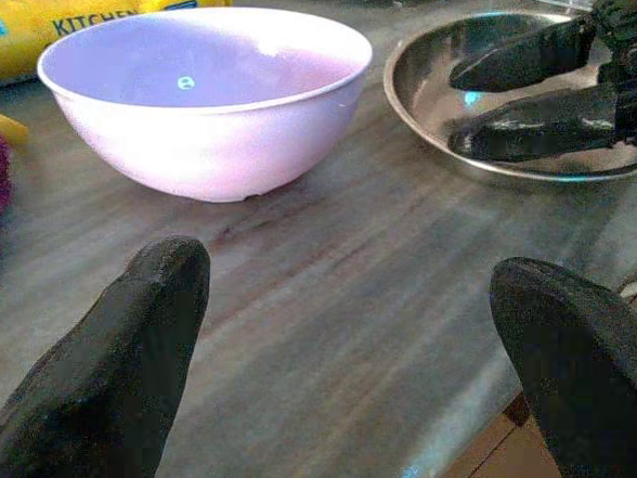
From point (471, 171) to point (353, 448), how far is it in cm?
14.4

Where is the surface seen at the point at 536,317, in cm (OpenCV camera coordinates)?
(4.2, 1.5, 8.3)

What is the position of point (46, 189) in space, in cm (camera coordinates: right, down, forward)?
(-13.3, -2.4, 21.4)

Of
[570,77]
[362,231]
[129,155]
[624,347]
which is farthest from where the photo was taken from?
[570,77]

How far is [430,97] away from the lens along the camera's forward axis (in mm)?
269

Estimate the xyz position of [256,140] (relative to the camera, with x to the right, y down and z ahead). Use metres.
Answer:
(-0.022, -0.036, 0.159)

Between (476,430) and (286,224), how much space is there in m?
0.11

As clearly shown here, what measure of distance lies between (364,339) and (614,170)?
0.14m

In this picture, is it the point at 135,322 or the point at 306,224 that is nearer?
the point at 135,322

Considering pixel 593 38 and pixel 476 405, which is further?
pixel 593 38

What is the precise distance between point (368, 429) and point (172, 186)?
0.396ft

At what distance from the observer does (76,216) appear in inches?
7.81

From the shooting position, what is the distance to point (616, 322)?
6.8cm

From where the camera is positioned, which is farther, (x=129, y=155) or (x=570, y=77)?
(x=570, y=77)

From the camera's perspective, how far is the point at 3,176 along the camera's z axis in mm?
194

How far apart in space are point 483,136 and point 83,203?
0.615 feet

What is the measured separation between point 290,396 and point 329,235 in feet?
0.25

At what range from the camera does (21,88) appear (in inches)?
11.78

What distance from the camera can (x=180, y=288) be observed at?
3.23 inches

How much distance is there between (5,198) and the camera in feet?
0.61

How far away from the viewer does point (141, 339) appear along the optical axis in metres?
0.07

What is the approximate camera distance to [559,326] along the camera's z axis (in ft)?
0.25

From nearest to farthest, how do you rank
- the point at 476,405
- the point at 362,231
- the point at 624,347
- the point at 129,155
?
the point at 624,347 → the point at 476,405 → the point at 129,155 → the point at 362,231
